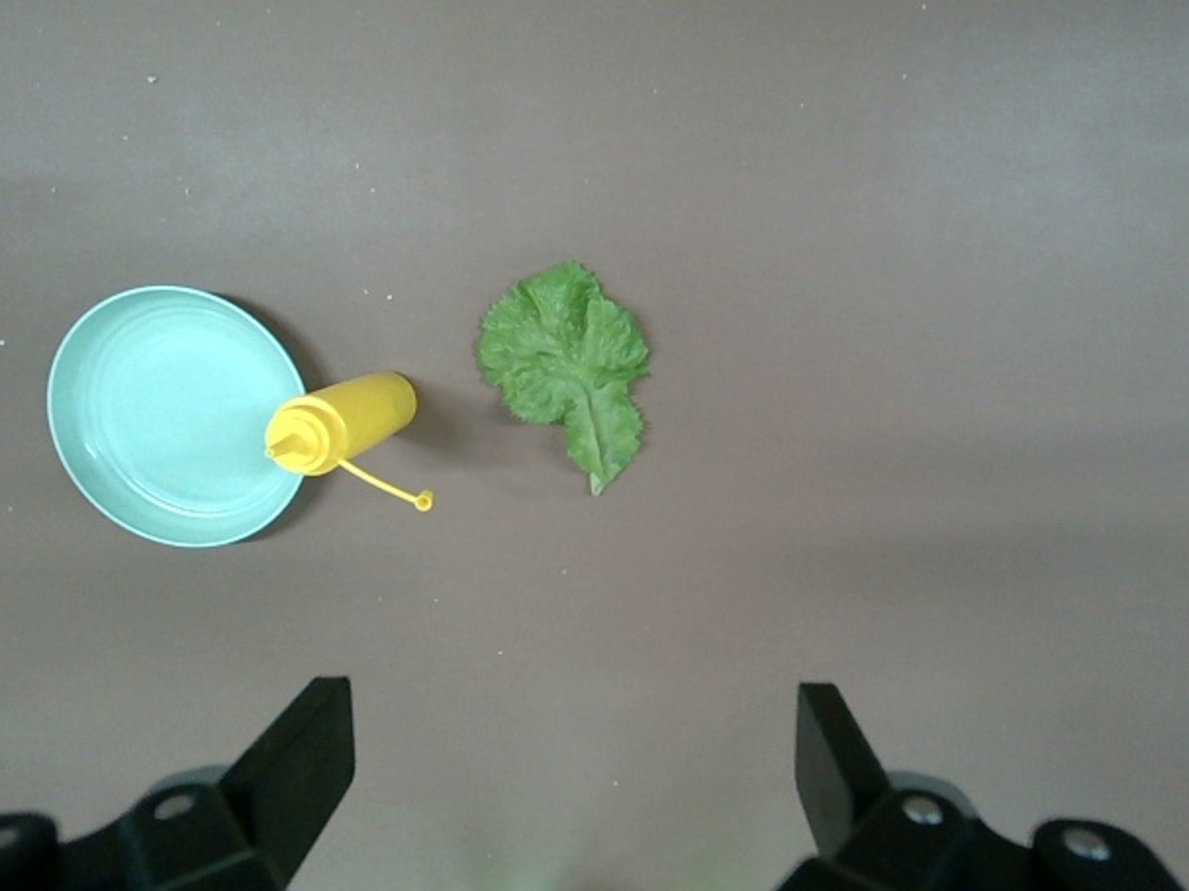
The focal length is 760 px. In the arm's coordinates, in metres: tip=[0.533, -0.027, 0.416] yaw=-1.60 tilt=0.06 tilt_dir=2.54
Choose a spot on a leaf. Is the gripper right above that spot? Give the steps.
Leaf: pixel (569, 367)
Spot straight below the gripper: (629, 411)
Offset right in the picture ≈ -0.044 m
Offset up in the picture ≈ 0.035 m
Picture right, in the arm's axes = (cos(yaw), sin(yaw)) = (cos(-1.60), sin(-1.60)) = (-0.029, -1.000)
Picture up, in the arm's axes = (-sin(yaw), cos(yaw)) = (1.000, -0.029)
Move = offset right · picture right + offset up · picture up = -0.044 · (-0.029, -1.000) + 0.035 · (1.000, -0.029) = (0.036, 0.043) m
Target = tip + move = (0.533, -0.027) + (0.036, 0.043) = (0.569, 0.016) m
Length of the move = √(0.036² + 0.043²) = 0.056 m
Lined up (within 0.02 m)? 0.056 ≥ 0.02, so no
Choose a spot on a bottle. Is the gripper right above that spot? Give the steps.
Bottle: pixel (337, 422)
Spot straight below the gripper: (629, 411)
Offset right in the picture ≈ -0.167 m
Offset up in the picture ≈ 0.016 m
Picture right, in the arm's axes = (cos(yaw), sin(yaw)) = (cos(-1.60), sin(-1.60)) = (-0.029, -1.000)
Picture up, in the arm's axes = (-sin(yaw), cos(yaw)) = (1.000, -0.029)
Move = offset right · picture right + offset up · picture up = -0.167 · (-0.029, -1.000) + 0.016 · (1.000, -0.029) = (0.021, 0.167) m
Target = tip + move = (0.533, -0.027) + (0.021, 0.167) = (0.554, 0.140) m
Length of the move = √(0.021² + 0.167²) = 0.168 m
Lined up (within 0.02 m)? 0.168 ≥ 0.02, so no
